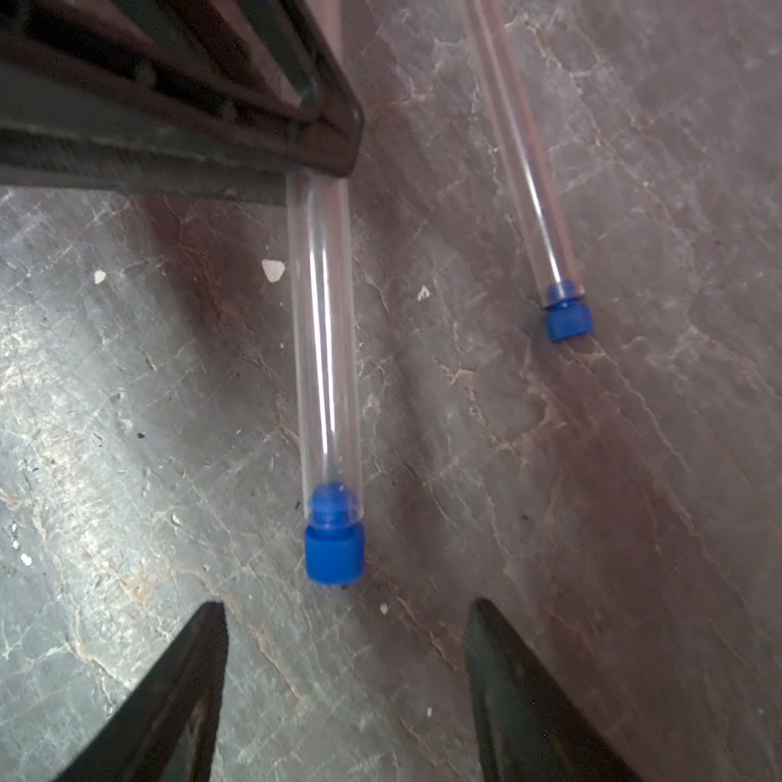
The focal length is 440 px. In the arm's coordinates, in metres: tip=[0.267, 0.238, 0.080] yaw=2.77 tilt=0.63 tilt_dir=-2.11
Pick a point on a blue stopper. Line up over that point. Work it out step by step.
Blue stopper: at (336, 530)
Where the gripper would land: (321, 563)
Gap right in the picture ≈ -0.001 m
Gap up in the picture ≈ 0.019 m
Picture right, in the arm's axes = (cos(yaw), sin(yaw)) = (cos(2.77), sin(2.77)) = (-0.932, 0.363)
Picture up, in the arm's axes = (-sin(yaw), cos(yaw)) = (-0.363, -0.932)
Move = gap right · picture right + gap up · picture up = -0.001 · (-0.932, 0.363) + 0.019 · (-0.363, -0.932) = (-0.006, -0.018) m
New position = tip + move = (0.267, 0.238) + (-0.006, -0.018) = (0.261, 0.220) m
Length of the move = √((-0.006)² + (-0.018)²) = 0.019 m
Lined up before moving (within 0.02 m)? 0.019 < 0.02, so yes
